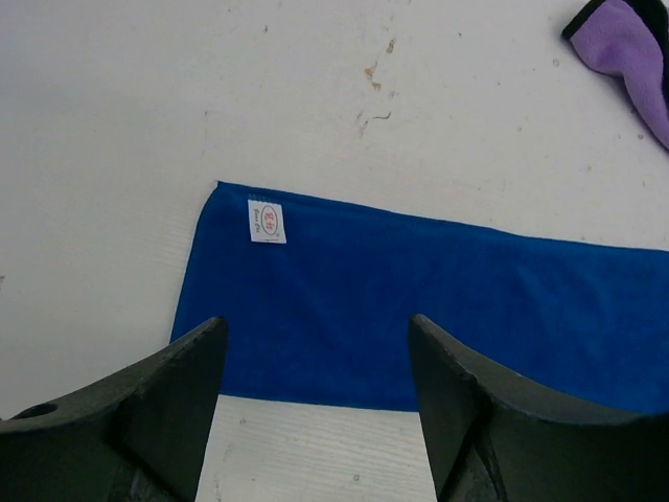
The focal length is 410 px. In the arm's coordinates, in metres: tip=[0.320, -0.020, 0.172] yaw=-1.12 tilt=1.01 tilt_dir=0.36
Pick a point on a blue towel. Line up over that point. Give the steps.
Blue towel: pixel (317, 305)
Spot straight below the gripper: (295, 321)
Error right in the image ≈ 0.016 m
Error up in the image ≈ 0.012 m
Image right, in the arm's axes = (cos(yaw), sin(yaw)) = (cos(-1.12), sin(-1.12)) = (0.436, -0.900)
Image up, in the arm's axes = (-sin(yaw), cos(yaw)) = (0.900, 0.436)
Move = error right * image right + error up * image up = 0.016 * (0.436, -0.900) + 0.012 * (0.900, 0.436) = (0.018, -0.009) m
Goal = tip + move = (0.320, -0.020) + (0.018, -0.009) = (0.338, -0.029) m
Length of the move = sqrt(0.018^2 + (-0.009)^2) = 0.02012 m
Lined up already (within 0.02 m)? 0.02012 >= 0.02, so no
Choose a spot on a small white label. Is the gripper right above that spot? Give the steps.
Small white label: pixel (266, 214)
Spot straight below the gripper: (295, 321)
Error right in the image ≈ -0.023 m
Error up in the image ≈ 0.080 m
Image right, in the arm's axes = (cos(yaw), sin(yaw)) = (cos(-1.12), sin(-1.12)) = (0.436, -0.900)
Image up, in the arm's axes = (-sin(yaw), cos(yaw)) = (0.900, 0.436)
Move = error right * image right + error up * image up = -0.023 * (0.436, -0.900) + 0.080 * (0.900, 0.436) = (0.062, 0.056) m
Goal = tip + move = (0.320, -0.020) + (0.062, 0.056) = (0.382, 0.036) m
Length of the move = sqrt(0.062^2 + 0.056^2) = 0.084 m
Lined up (within 0.02 m)? 0.084 >= 0.02, so no
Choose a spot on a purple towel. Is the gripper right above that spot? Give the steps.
Purple towel: pixel (617, 36)
Spot straight below the gripper: (295, 321)
Error right in the image ≈ 0.281 m
Error up in the image ≈ 0.255 m
Image right, in the arm's axes = (cos(yaw), sin(yaw)) = (cos(-1.12), sin(-1.12)) = (0.436, -0.900)
Image up, in the arm's axes = (-sin(yaw), cos(yaw)) = (0.900, 0.436)
Move = error right * image right + error up * image up = 0.281 * (0.436, -0.900) + 0.255 * (0.900, 0.436) = (0.352, -0.142) m
Goal = tip + move = (0.320, -0.020) + (0.352, -0.142) = (0.672, -0.162) m
Length of the move = sqrt(0.352^2 + (-0.142)^2) = 0.380 m
Lined up (within 0.02 m)? 0.380 >= 0.02, so no
